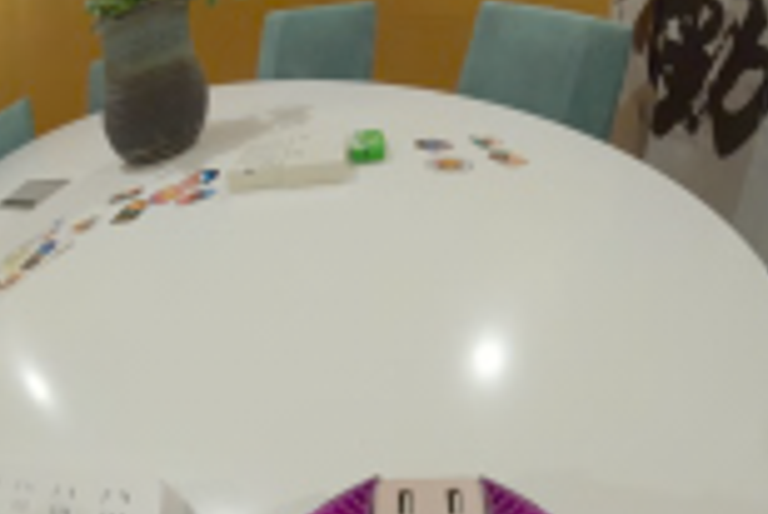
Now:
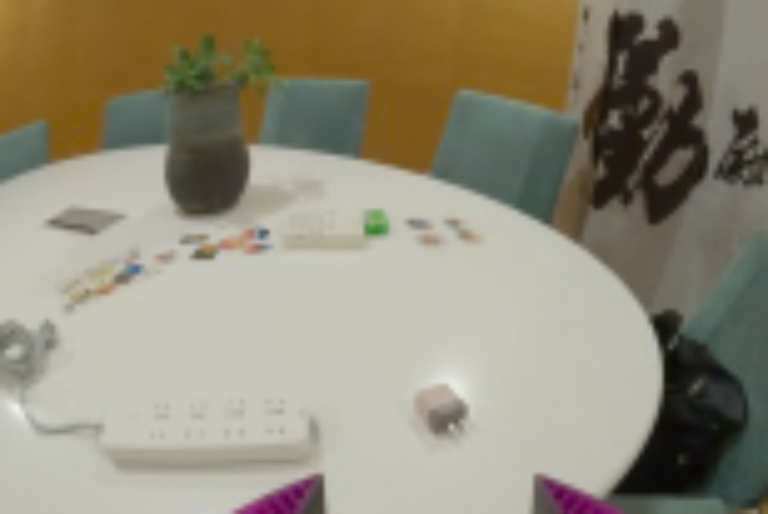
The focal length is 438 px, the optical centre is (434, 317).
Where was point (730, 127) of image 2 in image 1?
out of view
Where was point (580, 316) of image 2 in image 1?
[692, 279]
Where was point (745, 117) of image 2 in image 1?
out of view
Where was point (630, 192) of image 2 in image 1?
[696, 117]
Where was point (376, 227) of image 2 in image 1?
[366, 151]
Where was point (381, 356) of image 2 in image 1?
[340, 376]
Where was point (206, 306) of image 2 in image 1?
[100, 293]
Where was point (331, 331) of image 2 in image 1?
[260, 325]
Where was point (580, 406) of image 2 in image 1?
[722, 465]
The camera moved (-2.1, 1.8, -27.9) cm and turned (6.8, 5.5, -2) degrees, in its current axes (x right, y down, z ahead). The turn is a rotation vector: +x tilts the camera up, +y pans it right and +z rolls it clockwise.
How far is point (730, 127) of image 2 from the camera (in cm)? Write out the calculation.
Match in image 1: out of view, so can't triangulate
Depth by eye ≈ 113.0 cm
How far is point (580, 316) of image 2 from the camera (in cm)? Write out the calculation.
Match in image 1: (692, 279)
Lens distortion: too large to triangulate
Depth by eye ≈ 66.8 cm
